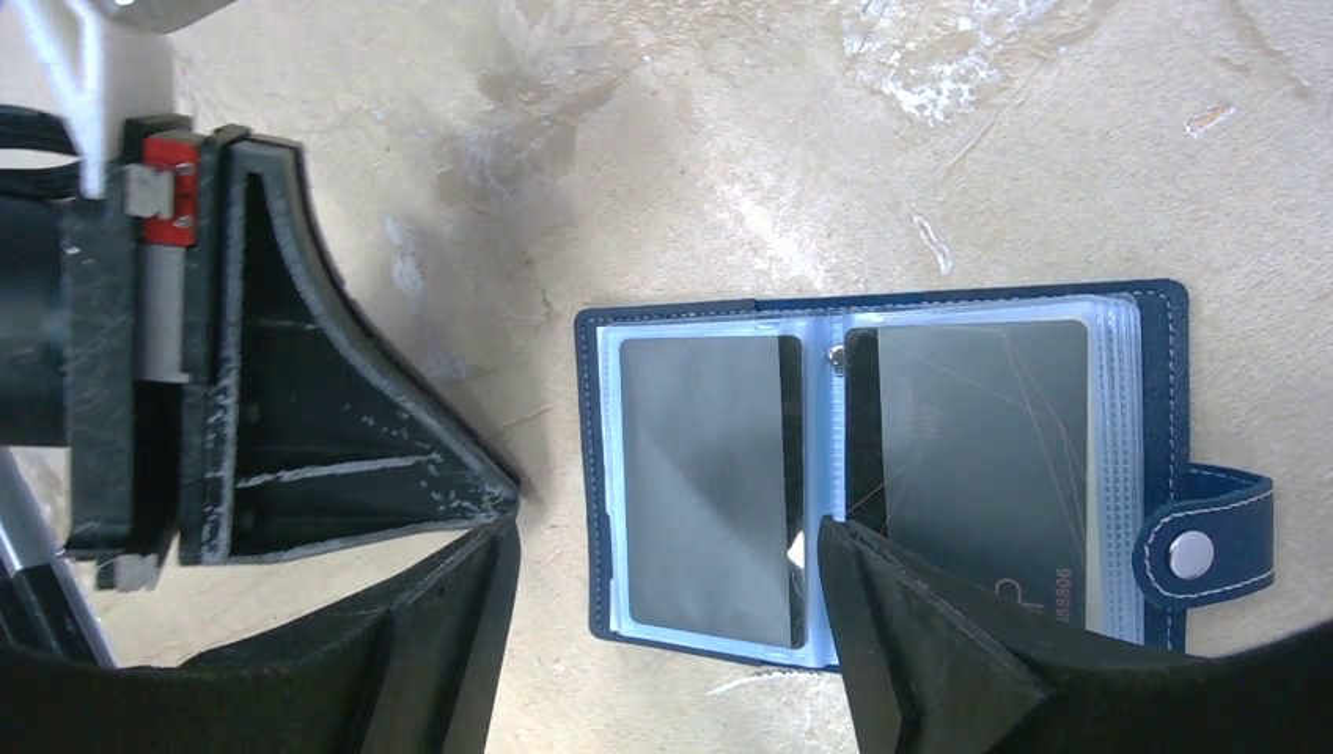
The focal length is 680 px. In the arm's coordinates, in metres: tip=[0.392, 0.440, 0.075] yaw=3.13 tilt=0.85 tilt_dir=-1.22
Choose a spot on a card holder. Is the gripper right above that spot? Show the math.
Card holder: pixel (742, 432)
Going straight down, the gripper lands at: (740, 472)
Offset right in the picture ≈ 0.000 m
Offset up in the picture ≈ 0.012 m
Picture right, in the arm's axes = (cos(yaw), sin(yaw)) = (cos(3.13), sin(3.13)) = (-1.000, 0.012)
Picture up, in the arm's axes = (-sin(yaw), cos(yaw)) = (-0.012, -1.000)
Move = offset right · picture right + offset up · picture up = 0.000 · (-1.000, 0.012) + 0.012 · (-0.012, -1.000) = (0.000, -0.012) m
Target = tip + move = (0.392, 0.440) + (0.000, -0.012) = (0.392, 0.428) m
Distance to move = √(0.000² + (-0.012)²) = 0.012 m
Lined up (within 0.02 m)? 0.012 < 0.02, so yes
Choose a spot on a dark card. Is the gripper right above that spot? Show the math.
Dark card: pixel (964, 391)
Going straight down, the gripper lands at: (740, 472)
Offset right in the picture ≈ 0.059 m
Offset up in the picture ≈ 0.025 m
Picture right, in the arm's axes = (cos(yaw), sin(yaw)) = (cos(3.13), sin(3.13)) = (-1.000, 0.012)
Picture up, in the arm's axes = (-sin(yaw), cos(yaw)) = (-0.012, -1.000)
Move = offset right · picture right + offset up · picture up = 0.059 · (-1.000, 0.012) + 0.025 · (-0.012, -1.000) = (-0.059, -0.024) m
Target = tip + move = (0.392, 0.440) + (-0.059, -0.024) = (0.333, 0.416) m
Distance to move = √((-0.059)² + (-0.024)²) = 0.064 m
Lined up (within 0.02 m)? 0.064 ≥ 0.02, so no
